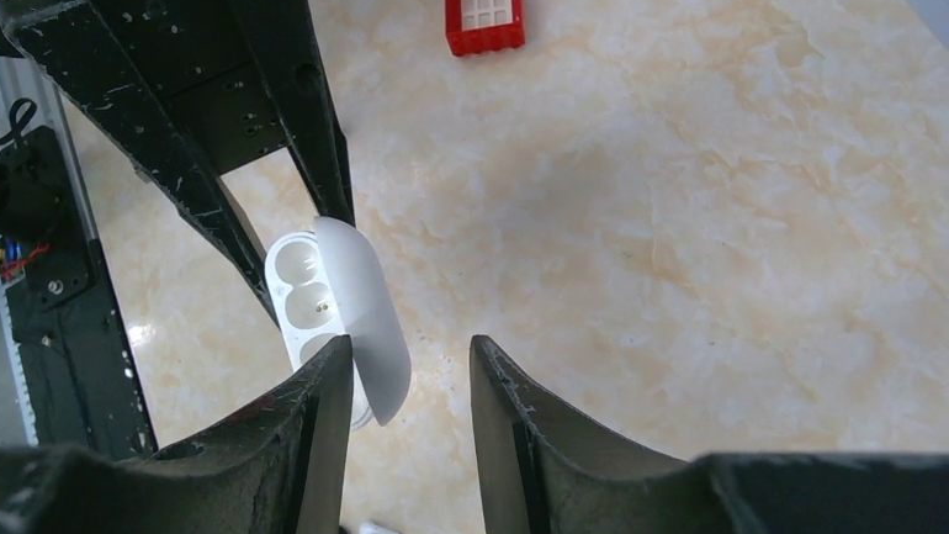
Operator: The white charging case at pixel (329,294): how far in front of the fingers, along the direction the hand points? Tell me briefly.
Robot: 2.4 cm from the fingertips.
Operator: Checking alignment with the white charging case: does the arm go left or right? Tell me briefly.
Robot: From what I can see, left.
